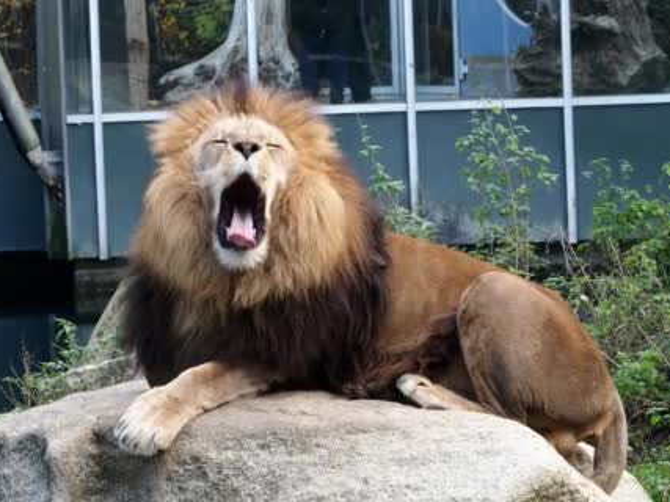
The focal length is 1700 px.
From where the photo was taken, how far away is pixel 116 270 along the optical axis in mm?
16514

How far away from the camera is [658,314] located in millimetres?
9839

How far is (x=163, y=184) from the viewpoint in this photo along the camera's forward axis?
646 cm

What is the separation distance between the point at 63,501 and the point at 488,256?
17.9 ft

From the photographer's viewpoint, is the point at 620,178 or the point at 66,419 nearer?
the point at 66,419

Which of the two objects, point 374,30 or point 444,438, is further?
point 374,30

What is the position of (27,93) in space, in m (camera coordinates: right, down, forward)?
(-3.39, -1.74, 18.65)

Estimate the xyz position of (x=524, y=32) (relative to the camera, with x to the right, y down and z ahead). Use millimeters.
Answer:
(1907, -2200, 17132)

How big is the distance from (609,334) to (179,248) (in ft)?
13.7

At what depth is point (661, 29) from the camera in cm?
1729

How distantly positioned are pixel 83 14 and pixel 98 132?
125cm

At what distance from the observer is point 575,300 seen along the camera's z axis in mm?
10282

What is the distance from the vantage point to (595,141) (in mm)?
17150

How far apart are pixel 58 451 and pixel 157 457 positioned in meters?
0.36

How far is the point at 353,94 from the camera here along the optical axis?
17.0 metres

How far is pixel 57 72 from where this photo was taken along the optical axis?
1708 centimetres

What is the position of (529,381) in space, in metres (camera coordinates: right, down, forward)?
(0.74, 0.50, 6.50)

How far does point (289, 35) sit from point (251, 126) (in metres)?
10.6

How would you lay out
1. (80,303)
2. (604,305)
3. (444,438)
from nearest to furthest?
(444,438), (604,305), (80,303)

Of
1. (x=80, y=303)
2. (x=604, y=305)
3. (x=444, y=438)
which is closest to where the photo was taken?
(x=444, y=438)

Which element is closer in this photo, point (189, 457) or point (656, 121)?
point (189, 457)

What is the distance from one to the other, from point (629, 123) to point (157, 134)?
11191 millimetres

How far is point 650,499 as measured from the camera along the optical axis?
7228mm
